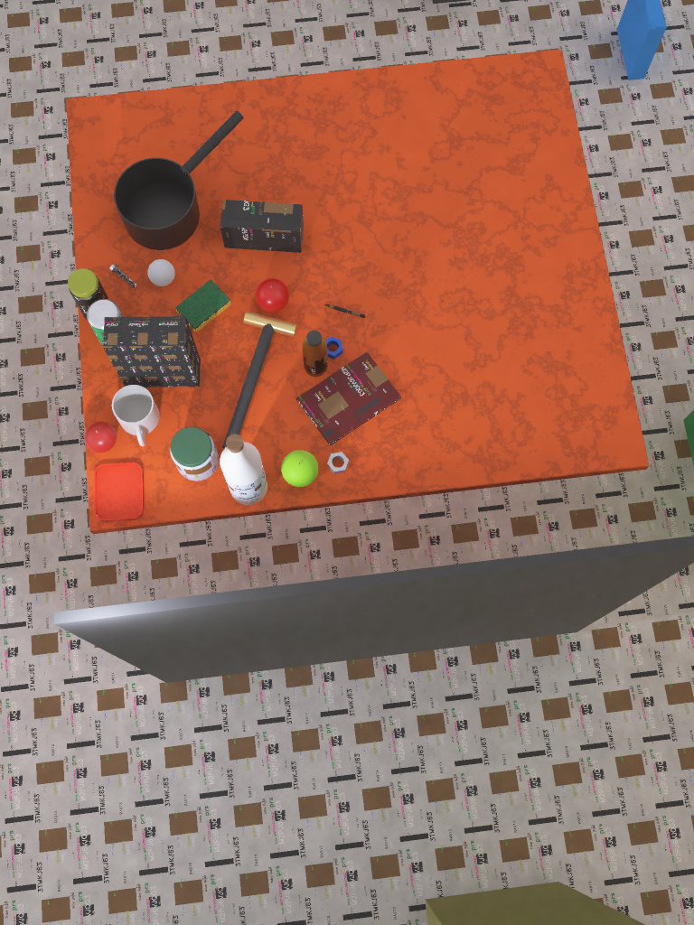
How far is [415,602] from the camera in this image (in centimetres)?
205.8

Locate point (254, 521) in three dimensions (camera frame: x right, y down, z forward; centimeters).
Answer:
(-26.8, 17.1, 308.3)

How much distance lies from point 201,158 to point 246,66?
56.23 inches

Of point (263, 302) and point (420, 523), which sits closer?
point (263, 302)

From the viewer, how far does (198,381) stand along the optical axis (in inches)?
86.14

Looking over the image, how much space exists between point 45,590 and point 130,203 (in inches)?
48.17

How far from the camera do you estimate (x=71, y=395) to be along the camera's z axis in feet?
10.461

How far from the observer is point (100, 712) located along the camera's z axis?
2.929m

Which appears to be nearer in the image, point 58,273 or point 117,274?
point 117,274

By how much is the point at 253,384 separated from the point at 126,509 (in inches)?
14.26

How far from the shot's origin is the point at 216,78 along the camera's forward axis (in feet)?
11.489

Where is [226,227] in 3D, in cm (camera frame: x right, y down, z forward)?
(-25.1, -48.9, 221.1)

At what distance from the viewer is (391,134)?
2382 millimetres

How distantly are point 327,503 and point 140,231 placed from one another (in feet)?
2.275

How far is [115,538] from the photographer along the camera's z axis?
306.6 centimetres

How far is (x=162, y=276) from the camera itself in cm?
222.7

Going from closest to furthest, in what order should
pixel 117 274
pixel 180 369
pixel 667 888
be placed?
pixel 180 369 → pixel 117 274 → pixel 667 888
